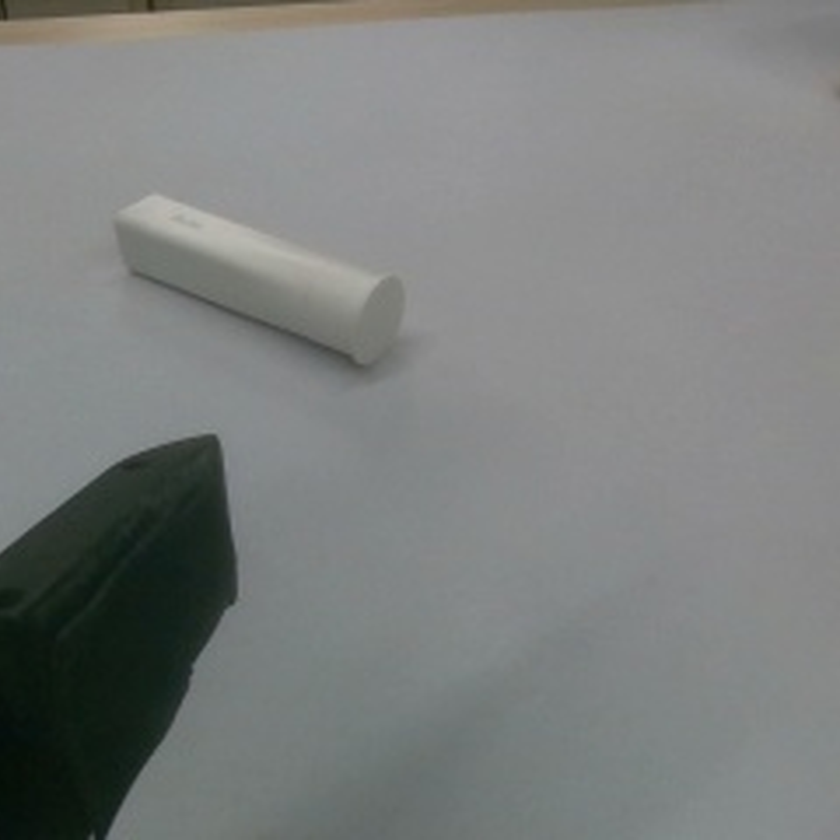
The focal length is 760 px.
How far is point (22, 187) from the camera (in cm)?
26.2
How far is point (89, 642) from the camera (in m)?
0.061
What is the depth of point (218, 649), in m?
0.151
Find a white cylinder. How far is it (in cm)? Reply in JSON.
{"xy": [260, 274], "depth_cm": 21.1}
